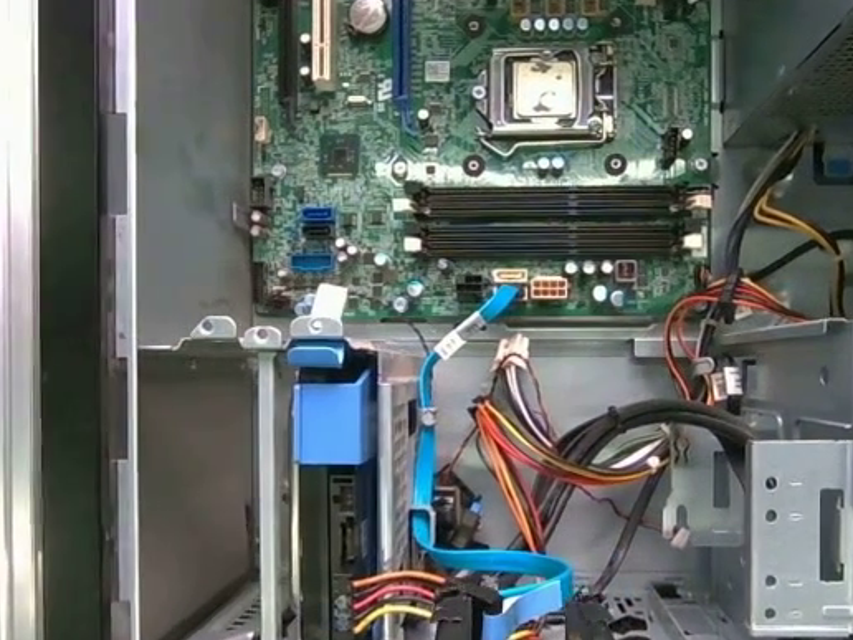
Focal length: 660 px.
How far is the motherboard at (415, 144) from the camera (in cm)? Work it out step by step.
Physical size: about 24.9 cm
Opposite edges: (255, 144), (710, 144)
Apparent size = 710 - 255 = 455 px
Distance from the camera = focal length * physical size / apparent size = 660 * 24.9 / 455 = 36.1 cm
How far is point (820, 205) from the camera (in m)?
0.358
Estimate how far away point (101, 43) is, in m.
0.204
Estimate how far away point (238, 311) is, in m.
0.350
